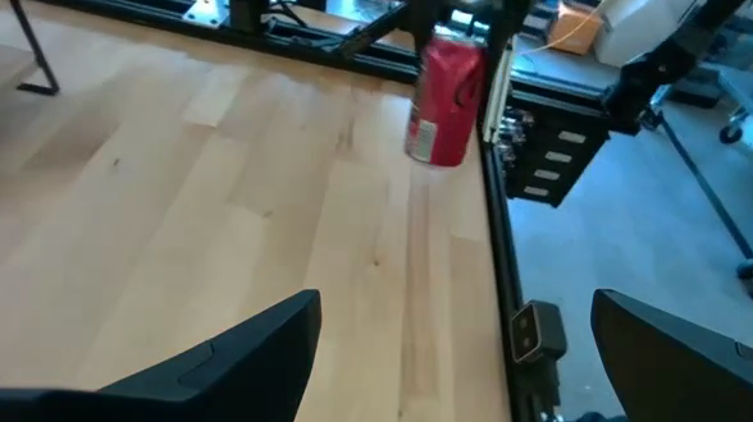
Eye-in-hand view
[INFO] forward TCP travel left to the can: 36 centimeters.
